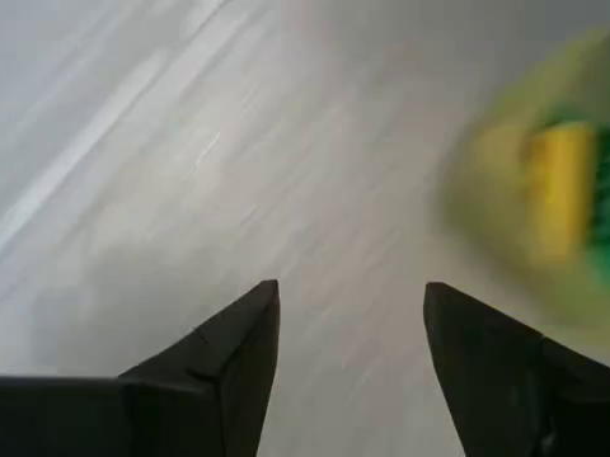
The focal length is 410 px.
Operator: Guess how far the point at (132, 221) is from the lens.
Robot: 19.0 cm
Operator: Say whether the point at (211, 196) is located less than 40 cm from the camera that shot this.
Robot: yes
Operator: Check: the point at (542, 159) nearer than 40 cm to camera?
Robot: yes
Operator: Need the farther of the point at (254, 159) and the point at (8, 241) from the camera.
Robot: the point at (254, 159)
Operator: The point at (28, 356) from the point at (542, 159), distance?
Robot: 27.6 cm
Operator: What's the spatial distance between the point at (8, 241) and the point at (5, 59)?
Robot: 7.9 cm
